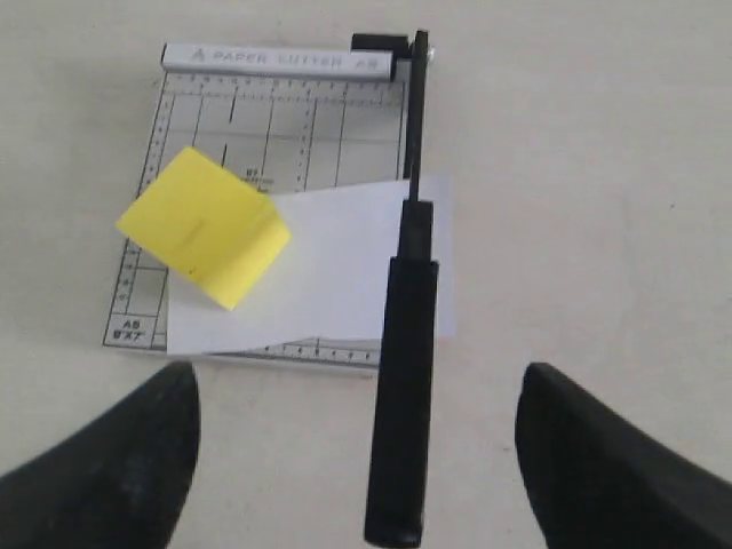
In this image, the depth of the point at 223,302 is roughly 32.5 cm.
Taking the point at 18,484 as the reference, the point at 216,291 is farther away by 23.6 cm.
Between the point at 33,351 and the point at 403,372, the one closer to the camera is the point at 403,372.
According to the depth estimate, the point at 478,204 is 39.3 cm from the camera.
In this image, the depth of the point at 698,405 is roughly 34.0 cm.
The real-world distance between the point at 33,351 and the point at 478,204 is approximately 31.7 cm.
